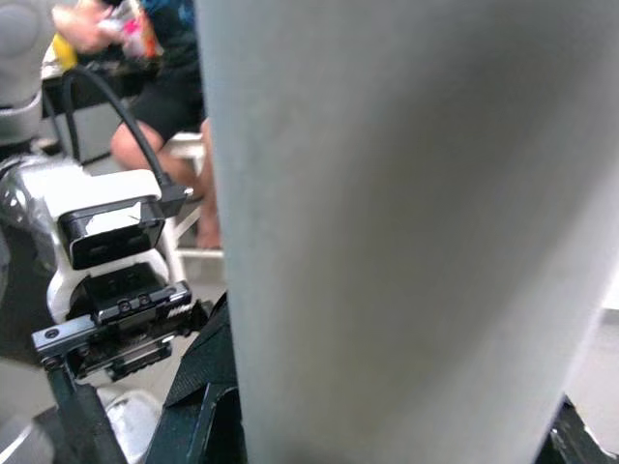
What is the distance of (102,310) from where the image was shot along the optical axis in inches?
7.43

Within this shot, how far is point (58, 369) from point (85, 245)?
6.8 centimetres

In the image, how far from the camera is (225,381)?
0.063 meters

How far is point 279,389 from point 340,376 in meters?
0.011

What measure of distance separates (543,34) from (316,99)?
0.021m

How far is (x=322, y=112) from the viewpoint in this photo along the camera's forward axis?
0.039 metres

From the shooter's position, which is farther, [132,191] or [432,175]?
[132,191]

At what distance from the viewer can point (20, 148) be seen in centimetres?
28.9

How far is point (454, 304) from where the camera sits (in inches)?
1.74

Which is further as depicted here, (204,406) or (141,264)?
(141,264)

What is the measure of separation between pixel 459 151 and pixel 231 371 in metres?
0.049

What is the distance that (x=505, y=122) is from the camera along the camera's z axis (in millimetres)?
37

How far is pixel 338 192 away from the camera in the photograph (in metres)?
0.042

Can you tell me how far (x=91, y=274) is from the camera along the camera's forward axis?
19.6 cm

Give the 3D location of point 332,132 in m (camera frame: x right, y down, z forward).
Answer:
(0.002, -0.009, 0.040)

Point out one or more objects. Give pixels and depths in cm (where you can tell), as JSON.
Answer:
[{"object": "leg", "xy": [406, 221], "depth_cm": 4.1}, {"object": "seated person", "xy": [163, 96]}]

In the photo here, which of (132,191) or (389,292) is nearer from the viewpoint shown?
(389,292)

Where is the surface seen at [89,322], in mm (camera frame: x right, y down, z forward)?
(-113, 50, 196)
